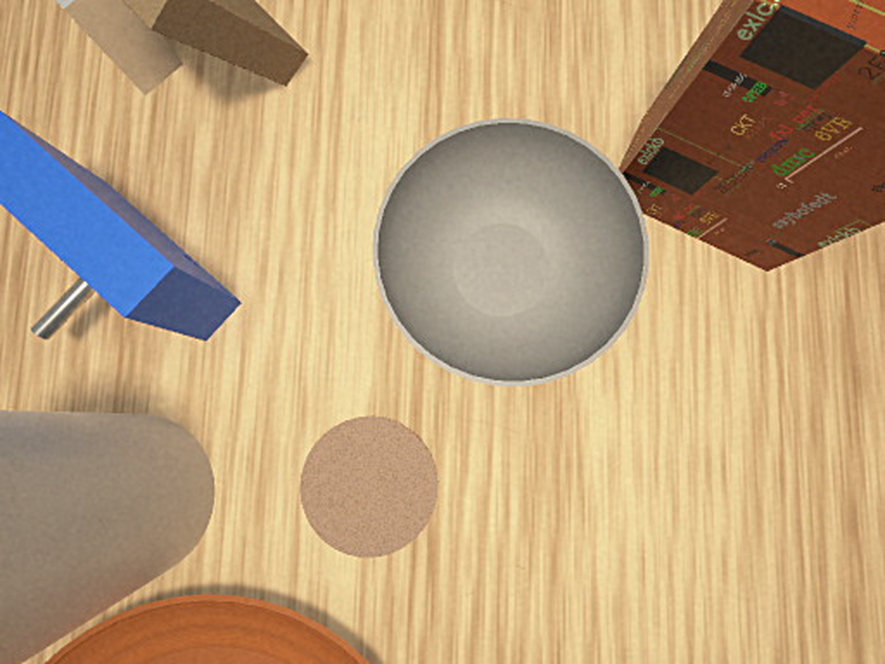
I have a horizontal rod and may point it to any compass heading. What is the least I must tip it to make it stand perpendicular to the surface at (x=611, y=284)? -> About 34°
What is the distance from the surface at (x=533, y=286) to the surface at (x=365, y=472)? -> About 160 millimetres
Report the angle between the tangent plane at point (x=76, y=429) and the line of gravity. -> About 1°
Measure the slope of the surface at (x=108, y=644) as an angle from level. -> About 26°
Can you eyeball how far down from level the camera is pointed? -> About 82°
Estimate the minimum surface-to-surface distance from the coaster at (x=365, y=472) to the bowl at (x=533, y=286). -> About 54 millimetres
